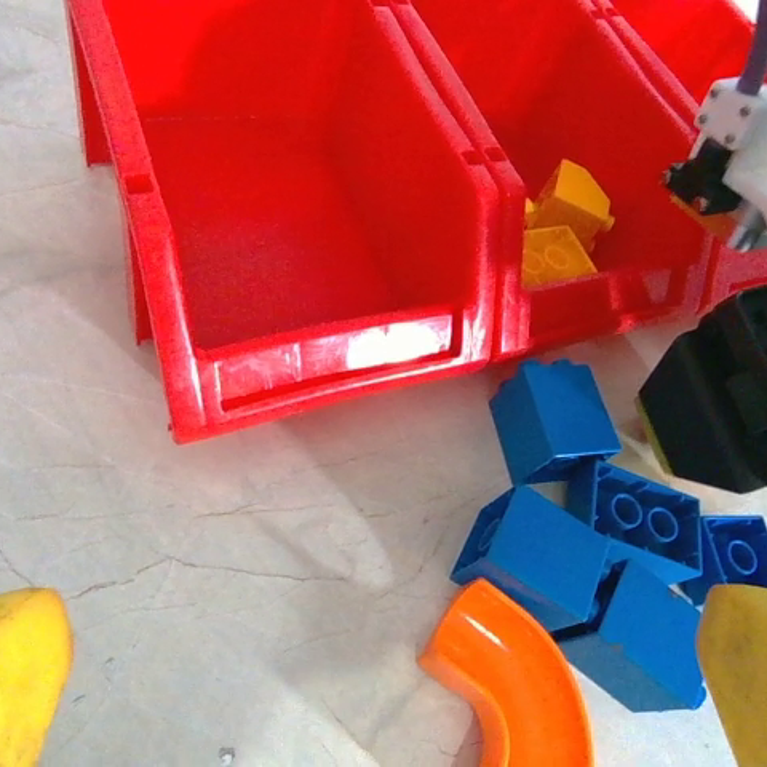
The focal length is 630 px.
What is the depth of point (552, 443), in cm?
23.0
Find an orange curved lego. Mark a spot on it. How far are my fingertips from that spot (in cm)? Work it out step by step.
Where the fingertips would meet: pixel (383, 623), depth ≈ 9.3 cm
Orange curved lego: pixel (488, 654), depth ≈ 20.4 cm
Forward = object depth − fingertip depth = 20.4 − 9.3 = 11.1 cm
Right of the fingertips ≈ 3.5 cm
Down from the fingertips ≈ 5.3 cm
Distance = √(forward² + right² + down²) = √(11.1² + 3.5² + 5.3²) = 12.8 cm
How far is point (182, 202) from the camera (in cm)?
27.0
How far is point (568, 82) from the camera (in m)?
0.319
